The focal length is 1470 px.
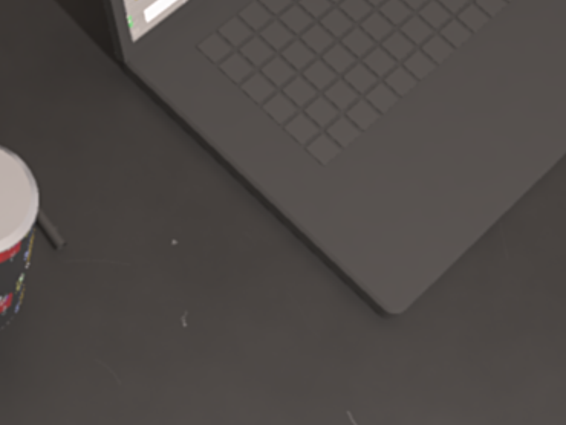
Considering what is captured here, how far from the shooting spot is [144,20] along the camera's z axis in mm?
908

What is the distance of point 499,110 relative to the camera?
3.146 feet

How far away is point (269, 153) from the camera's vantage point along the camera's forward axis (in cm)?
90.6

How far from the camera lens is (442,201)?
36.18 inches

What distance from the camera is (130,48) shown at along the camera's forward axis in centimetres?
91.0

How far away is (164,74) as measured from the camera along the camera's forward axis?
0.914 metres

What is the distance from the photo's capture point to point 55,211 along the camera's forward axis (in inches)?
34.19

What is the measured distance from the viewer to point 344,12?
0.965 meters

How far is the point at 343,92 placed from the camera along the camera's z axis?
0.937 meters

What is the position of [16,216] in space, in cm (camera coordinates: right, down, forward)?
(-13.3, 0.2, 72.7)
